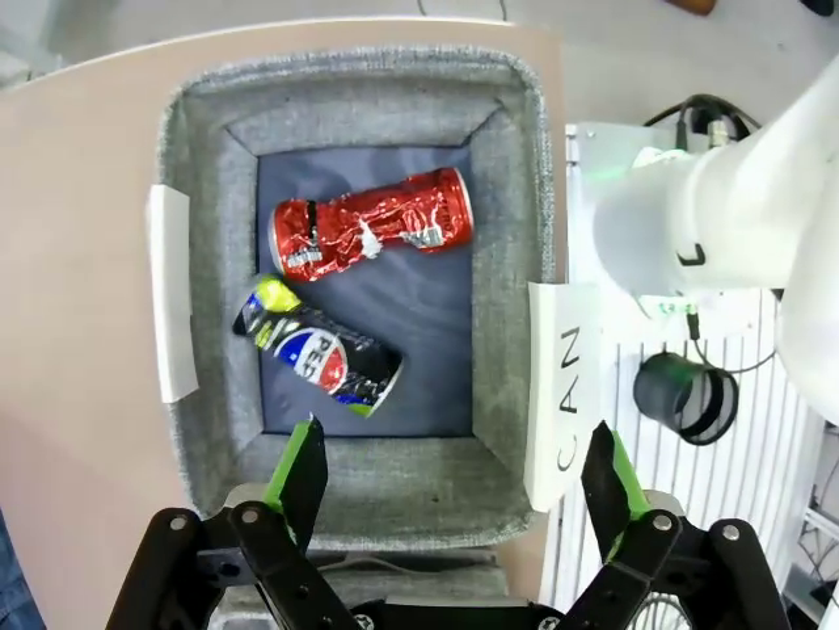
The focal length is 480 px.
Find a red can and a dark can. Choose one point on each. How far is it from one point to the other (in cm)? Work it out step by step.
Red can: at (319, 239), depth ≈ 29.1 cm
Dark can: at (345, 361), depth ≈ 29.4 cm
Gap across the image ≈ 7.8 cm
Depth gap = 29.4 - 29.1 = 0.3 cm
Total distance = sqrt(gap across the image^2 + depth gap^2) = sqrt(7.8^2 + 0.3^2) = 7.8 cm
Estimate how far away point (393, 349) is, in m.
0.341
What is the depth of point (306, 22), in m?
0.325
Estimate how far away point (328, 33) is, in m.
0.326
